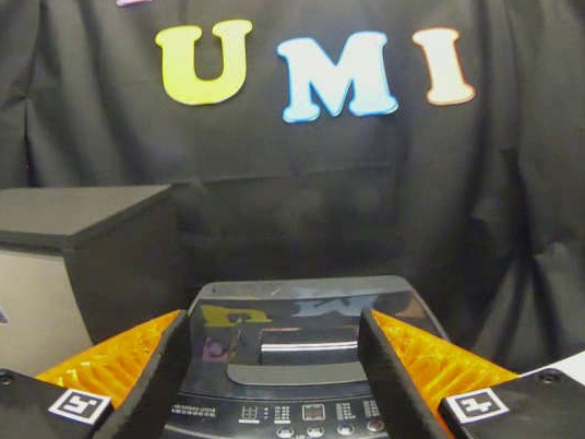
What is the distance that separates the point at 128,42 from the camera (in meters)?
0.988

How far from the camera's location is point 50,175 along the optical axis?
976 mm

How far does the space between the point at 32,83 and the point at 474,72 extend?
1524mm

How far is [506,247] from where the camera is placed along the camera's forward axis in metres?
1.093

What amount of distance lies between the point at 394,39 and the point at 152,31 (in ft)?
2.743

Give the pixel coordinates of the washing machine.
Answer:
(285,413)

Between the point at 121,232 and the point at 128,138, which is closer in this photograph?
the point at 121,232

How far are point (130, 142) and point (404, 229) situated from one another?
37.14 inches

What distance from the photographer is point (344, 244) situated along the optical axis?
1.123 metres

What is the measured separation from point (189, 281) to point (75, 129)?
0.690m

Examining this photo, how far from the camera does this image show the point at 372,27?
99.0 cm

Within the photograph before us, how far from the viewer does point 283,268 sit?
1140mm

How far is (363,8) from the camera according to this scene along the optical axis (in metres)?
0.978

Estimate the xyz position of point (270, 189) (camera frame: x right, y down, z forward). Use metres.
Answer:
(-0.069, -0.106, 1.104)

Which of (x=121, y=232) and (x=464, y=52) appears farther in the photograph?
(x=464, y=52)

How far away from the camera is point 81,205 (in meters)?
0.399

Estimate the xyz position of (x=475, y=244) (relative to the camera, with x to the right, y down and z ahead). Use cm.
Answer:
(63.3, 11.4, 113.0)

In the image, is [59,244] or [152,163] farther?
[152,163]
